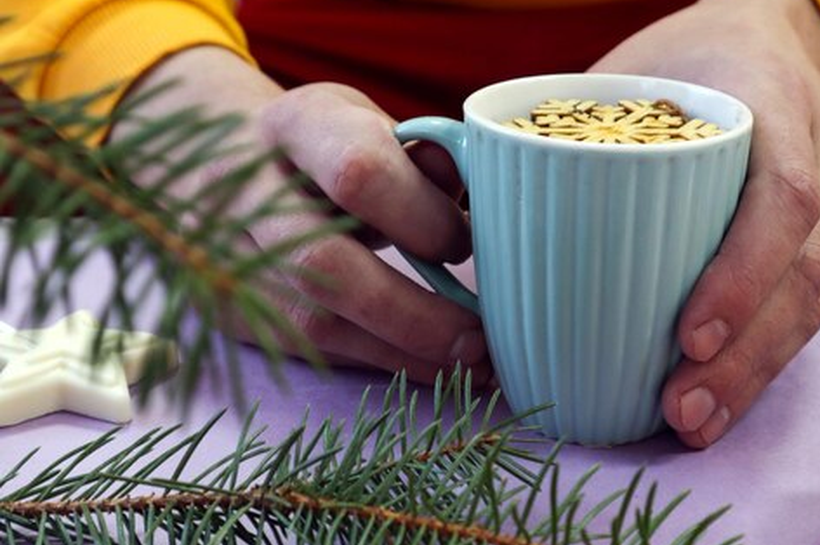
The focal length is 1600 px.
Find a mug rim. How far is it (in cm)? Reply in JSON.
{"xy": [608, 146], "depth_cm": 46.0}
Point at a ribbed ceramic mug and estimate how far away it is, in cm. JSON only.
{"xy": [588, 245], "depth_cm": 47.4}
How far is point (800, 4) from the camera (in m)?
0.694
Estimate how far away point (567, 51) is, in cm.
81.0
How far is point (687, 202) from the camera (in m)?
0.474
